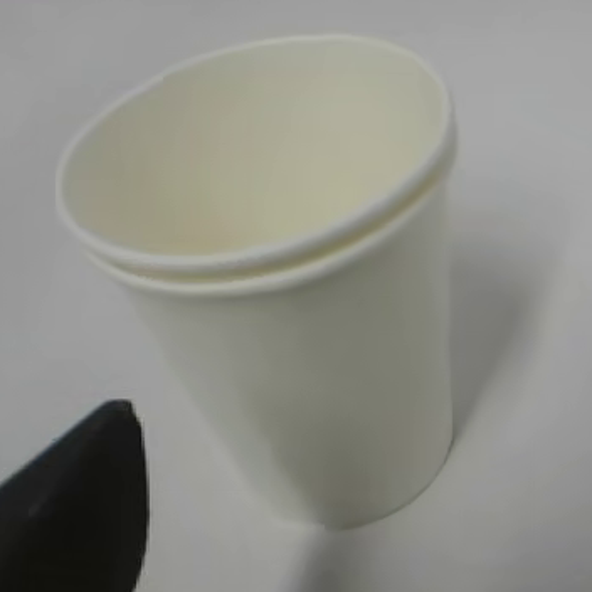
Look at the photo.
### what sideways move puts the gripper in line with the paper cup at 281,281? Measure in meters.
0.014 meters left

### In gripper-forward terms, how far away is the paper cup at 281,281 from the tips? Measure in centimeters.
1.8 centimeters

